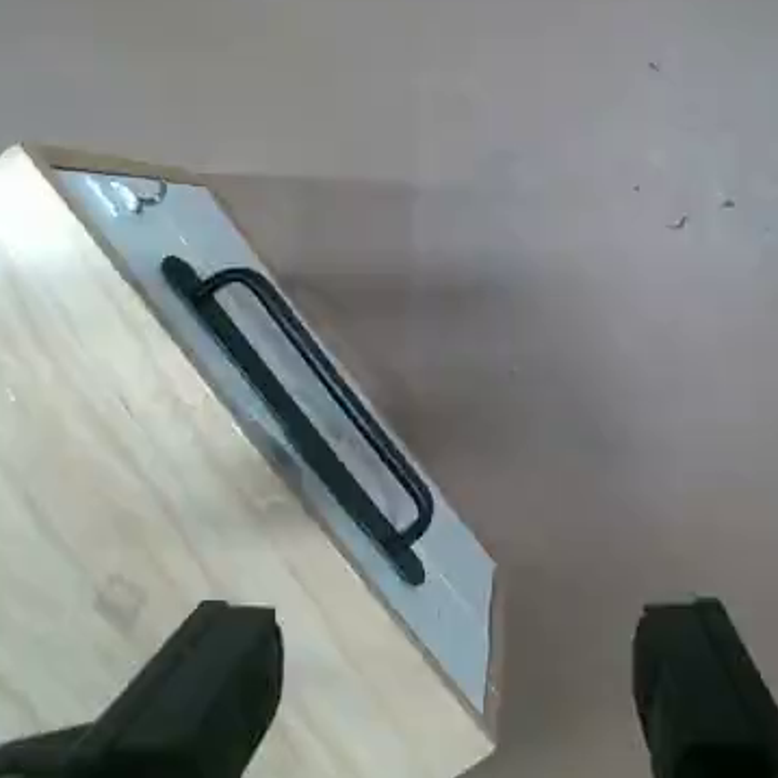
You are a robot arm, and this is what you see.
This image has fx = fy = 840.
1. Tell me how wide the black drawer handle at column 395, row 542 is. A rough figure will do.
Around 0.04 m.
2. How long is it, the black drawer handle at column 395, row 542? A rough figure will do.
Around 0.17 m.
